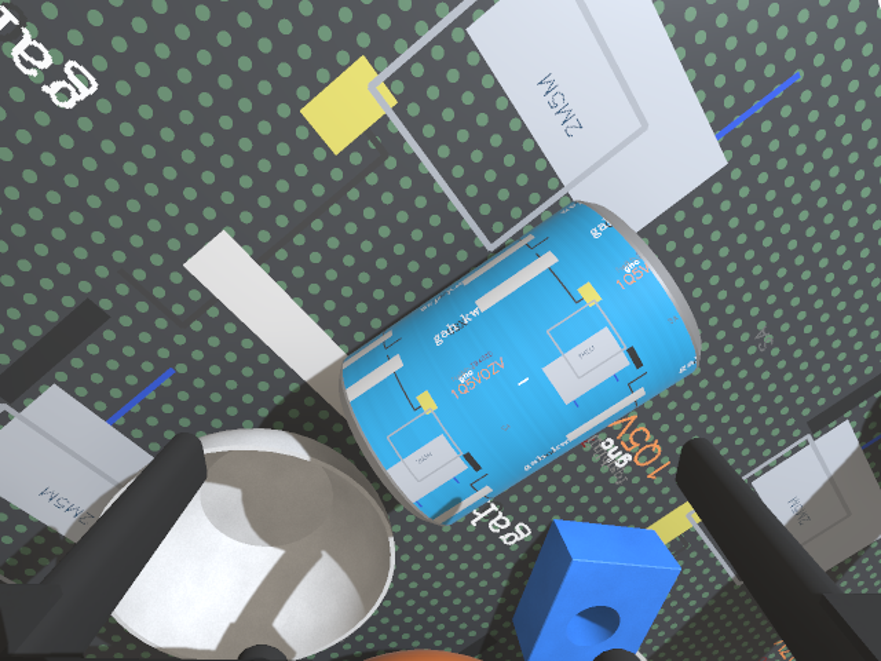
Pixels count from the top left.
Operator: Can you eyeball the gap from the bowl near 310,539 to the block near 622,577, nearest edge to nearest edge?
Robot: 9 cm
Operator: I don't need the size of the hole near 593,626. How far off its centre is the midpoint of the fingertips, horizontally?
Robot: 20 cm
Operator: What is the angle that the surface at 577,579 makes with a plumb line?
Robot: 90 degrees
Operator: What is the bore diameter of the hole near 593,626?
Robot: 3 cm
